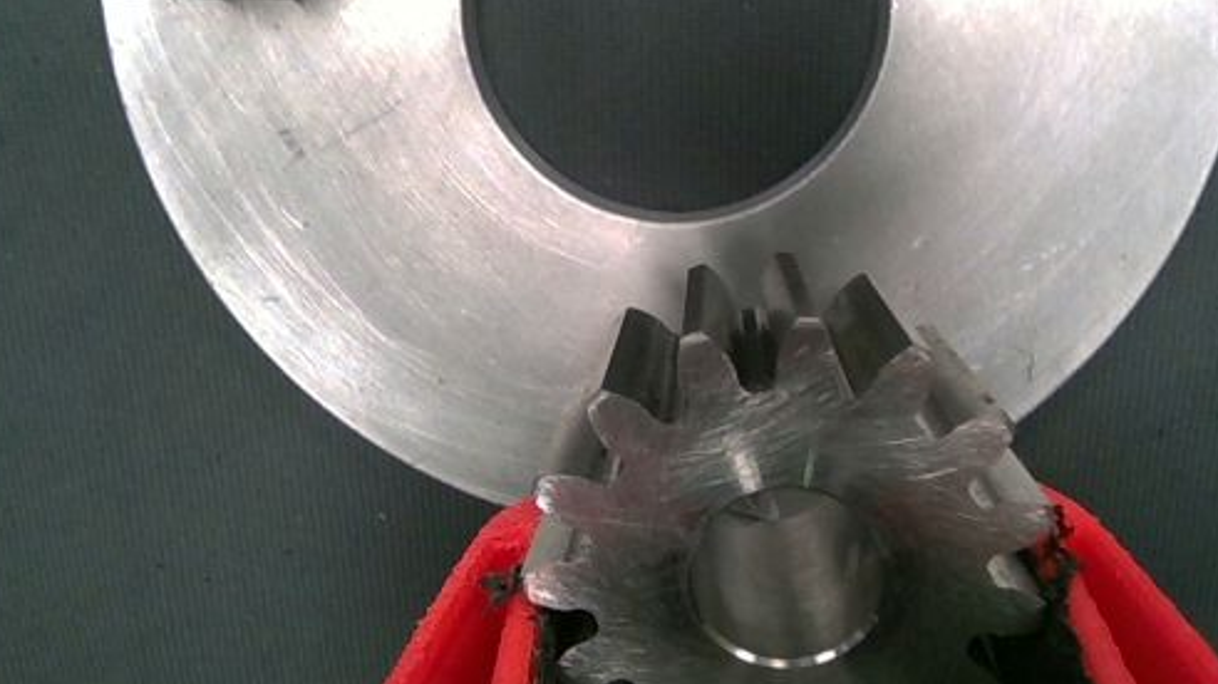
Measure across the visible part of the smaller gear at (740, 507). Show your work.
Actual span: about 3.5 cm
Edges: (588, 428), (984, 634)
Span in pixels = sqrt((984 - 588)^2 + (634 - 428)^2) = 446 px
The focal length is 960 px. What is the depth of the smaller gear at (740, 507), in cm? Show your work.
Depth = focal length * actual span / span in pixels = 960 * 3.5 / 446 = 7.5 cm
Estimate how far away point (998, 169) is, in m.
0.12
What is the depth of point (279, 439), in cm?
13.6
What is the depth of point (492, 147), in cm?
11.8
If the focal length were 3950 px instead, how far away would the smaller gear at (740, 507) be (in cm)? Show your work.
Depth = focal length * actual span / span in pixels = 3950 * 3.5 / 446 = 31.0 cm
